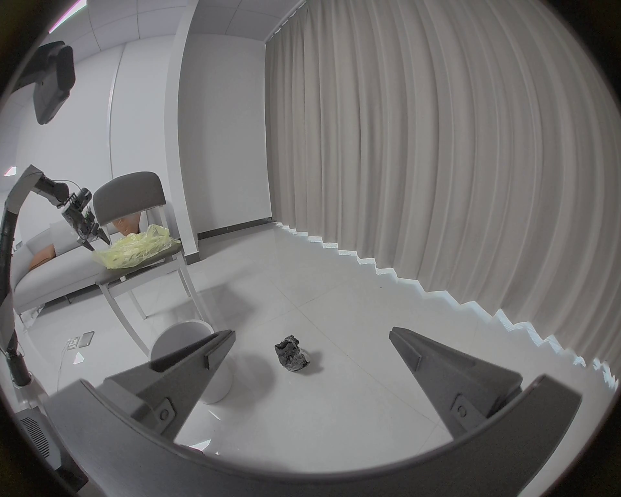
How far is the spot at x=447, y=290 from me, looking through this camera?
81.9cm
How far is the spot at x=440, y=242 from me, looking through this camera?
78.3cm
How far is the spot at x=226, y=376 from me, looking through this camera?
45.2cm
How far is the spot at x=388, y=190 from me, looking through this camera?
95.3cm
